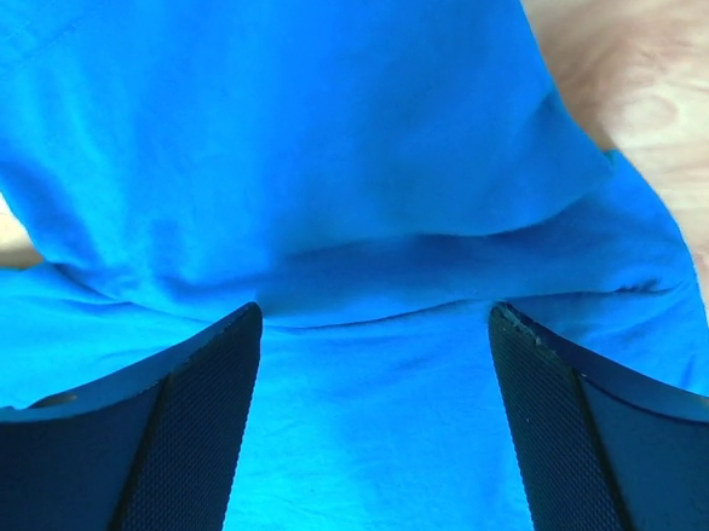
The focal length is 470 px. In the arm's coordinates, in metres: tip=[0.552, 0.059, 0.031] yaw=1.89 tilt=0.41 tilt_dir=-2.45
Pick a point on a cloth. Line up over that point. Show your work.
Cloth: at (338, 143)
Going straight down, the gripper lands at: (376, 308)
Offset right in the image ≈ -0.011 m
Offset up in the image ≈ 0.052 m
Image right, in the arm's axes = (cos(yaw), sin(yaw)) = (cos(1.89), sin(1.89)) = (-0.314, 0.949)
Image up, in the arm's axes = (-sin(yaw), cos(yaw)) = (-0.949, -0.314)
Move = offset right * image right + offset up * image up = -0.011 * (-0.314, 0.949) + 0.052 * (-0.949, -0.314) = (-0.046, -0.027) m
Goal = tip + move = (0.552, 0.059) + (-0.046, -0.027) = (0.506, 0.032) m
Length of the move = sqrt((-0.046)^2 + (-0.027)^2) = 0.053 m
Lined up before moving (within 0.02 m)? 0.053 >= 0.02, so no
